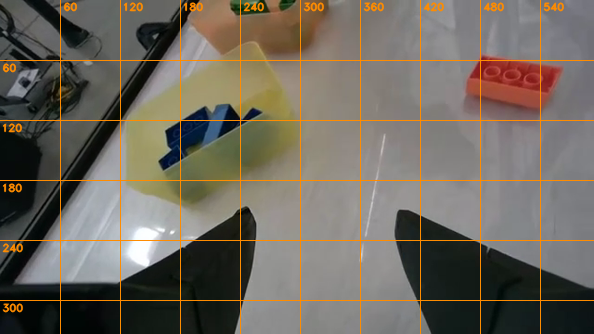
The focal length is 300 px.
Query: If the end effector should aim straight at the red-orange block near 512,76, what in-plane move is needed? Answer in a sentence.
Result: Lining up the fingers on the red-orange block near 512,76 means moving them 7.0 in to the right and 1.7 in up.
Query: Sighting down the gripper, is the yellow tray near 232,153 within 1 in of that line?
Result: no
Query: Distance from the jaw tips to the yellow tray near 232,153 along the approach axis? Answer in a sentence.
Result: Counting only the direction the gripper points, the yellow tray near 232,153 is ahead of the jaw tips by 7.9 in.
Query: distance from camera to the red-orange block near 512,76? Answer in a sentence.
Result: The distance between the lens and the red-orange block near 512,76 is 10.3 in.
